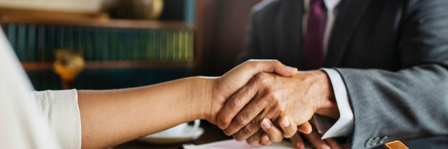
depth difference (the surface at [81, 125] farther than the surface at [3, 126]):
36.4 cm
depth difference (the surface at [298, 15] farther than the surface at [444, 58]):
43.1 cm
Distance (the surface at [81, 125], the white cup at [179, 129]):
21.2 cm
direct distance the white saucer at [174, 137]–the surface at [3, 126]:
48.9 cm
